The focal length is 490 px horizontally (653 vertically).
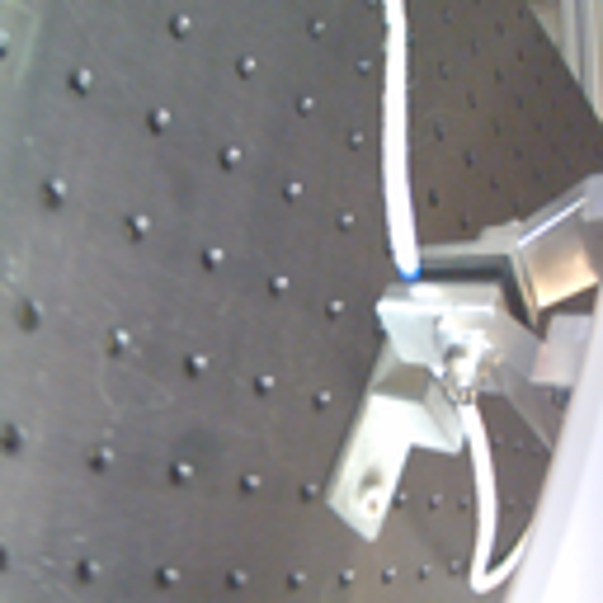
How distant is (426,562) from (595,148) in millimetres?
292

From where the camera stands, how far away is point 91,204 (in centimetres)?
12.6

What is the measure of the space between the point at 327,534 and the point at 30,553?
0.335 feet

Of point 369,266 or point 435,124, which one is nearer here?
point 369,266

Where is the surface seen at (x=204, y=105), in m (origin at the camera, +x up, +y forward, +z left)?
(0.045, 0.146, 0.028)

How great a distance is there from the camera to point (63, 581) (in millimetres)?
118

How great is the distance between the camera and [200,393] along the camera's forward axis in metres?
0.145

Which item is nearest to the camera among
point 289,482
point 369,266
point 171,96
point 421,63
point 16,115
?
point 16,115

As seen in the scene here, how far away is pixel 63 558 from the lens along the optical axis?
0.390 feet

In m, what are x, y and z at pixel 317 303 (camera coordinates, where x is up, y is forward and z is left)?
(-0.001, 0.171, -0.007)

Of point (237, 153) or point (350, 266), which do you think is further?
point (350, 266)

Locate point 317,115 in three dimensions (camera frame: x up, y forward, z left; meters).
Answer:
(0.050, 0.173, -0.007)

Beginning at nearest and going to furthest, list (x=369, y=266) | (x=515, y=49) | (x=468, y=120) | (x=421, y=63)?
1. (x=369, y=266)
2. (x=421, y=63)
3. (x=468, y=120)
4. (x=515, y=49)

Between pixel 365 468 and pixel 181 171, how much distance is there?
104 mm

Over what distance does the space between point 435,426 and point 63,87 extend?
0.145m

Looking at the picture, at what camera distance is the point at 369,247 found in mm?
187

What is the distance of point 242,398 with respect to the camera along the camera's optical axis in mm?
153

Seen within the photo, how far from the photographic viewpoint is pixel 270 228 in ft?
0.526

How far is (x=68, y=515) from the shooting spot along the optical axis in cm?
12.0

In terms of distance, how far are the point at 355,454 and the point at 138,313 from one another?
0.088 m

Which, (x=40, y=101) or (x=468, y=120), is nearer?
(x=40, y=101)

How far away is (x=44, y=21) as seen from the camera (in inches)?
4.60

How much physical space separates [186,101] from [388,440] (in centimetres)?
11.9
